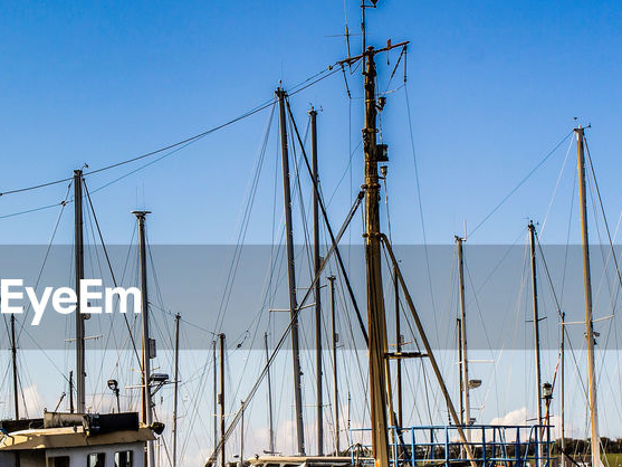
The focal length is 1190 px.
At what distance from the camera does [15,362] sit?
137 ft

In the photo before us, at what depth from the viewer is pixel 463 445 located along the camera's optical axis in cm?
2720

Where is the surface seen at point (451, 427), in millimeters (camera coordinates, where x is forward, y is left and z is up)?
(25716, -2982, -4145)

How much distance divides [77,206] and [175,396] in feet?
63.5

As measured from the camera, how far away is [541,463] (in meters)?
27.0

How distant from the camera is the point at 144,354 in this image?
36.0 m

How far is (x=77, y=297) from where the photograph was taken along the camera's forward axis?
32.7m

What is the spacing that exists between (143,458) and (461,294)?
2756cm

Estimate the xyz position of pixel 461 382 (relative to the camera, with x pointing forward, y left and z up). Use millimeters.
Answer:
(47459, -5874, -5878)

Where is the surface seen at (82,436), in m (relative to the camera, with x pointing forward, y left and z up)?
(23.50, 4.59, -4.08)

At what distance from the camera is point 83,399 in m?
31.9

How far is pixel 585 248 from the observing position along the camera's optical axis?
41625 millimetres

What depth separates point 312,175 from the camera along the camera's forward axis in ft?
124

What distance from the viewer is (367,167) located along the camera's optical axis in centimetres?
2777
